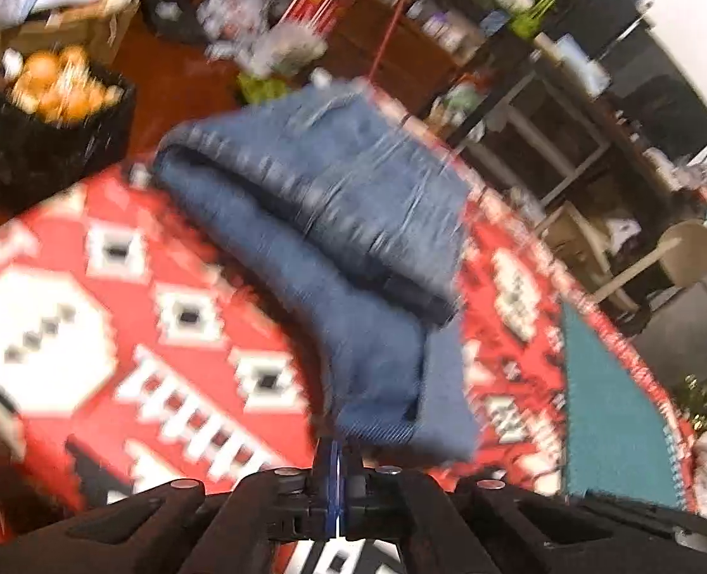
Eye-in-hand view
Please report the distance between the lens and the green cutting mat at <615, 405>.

44.4 cm

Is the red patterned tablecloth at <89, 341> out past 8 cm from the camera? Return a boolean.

true

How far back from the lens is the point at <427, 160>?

38.7 cm

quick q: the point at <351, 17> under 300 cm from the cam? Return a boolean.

true

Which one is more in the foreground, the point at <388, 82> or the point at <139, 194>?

the point at <139, 194>

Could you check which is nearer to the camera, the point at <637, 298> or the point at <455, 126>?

the point at <637, 298>

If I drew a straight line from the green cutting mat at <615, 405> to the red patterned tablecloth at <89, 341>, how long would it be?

49.1 cm

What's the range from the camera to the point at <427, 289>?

24.6 cm

